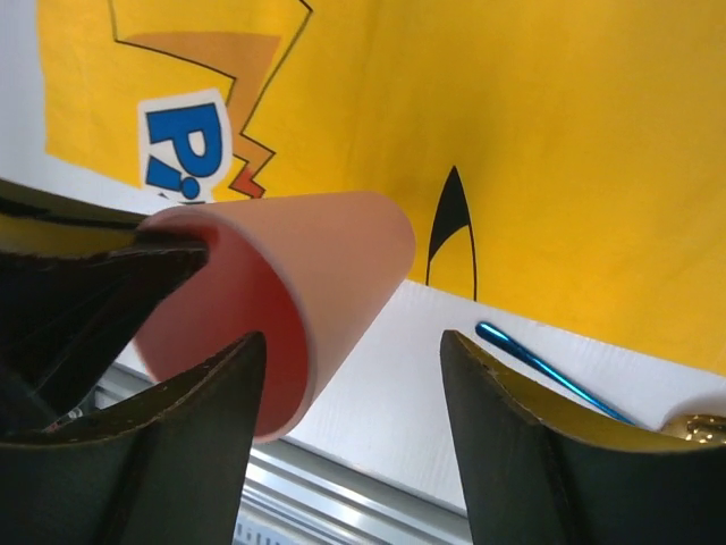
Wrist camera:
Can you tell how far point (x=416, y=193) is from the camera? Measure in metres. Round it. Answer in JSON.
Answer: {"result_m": 0.28}
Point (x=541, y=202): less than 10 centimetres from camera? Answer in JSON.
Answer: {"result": false}
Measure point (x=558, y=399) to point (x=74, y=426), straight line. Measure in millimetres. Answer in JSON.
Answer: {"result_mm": 90}
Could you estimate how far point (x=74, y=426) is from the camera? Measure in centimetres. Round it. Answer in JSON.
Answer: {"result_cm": 7}
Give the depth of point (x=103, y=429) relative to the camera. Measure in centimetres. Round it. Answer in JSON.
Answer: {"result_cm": 7}
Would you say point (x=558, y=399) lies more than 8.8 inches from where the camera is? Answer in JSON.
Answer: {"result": false}
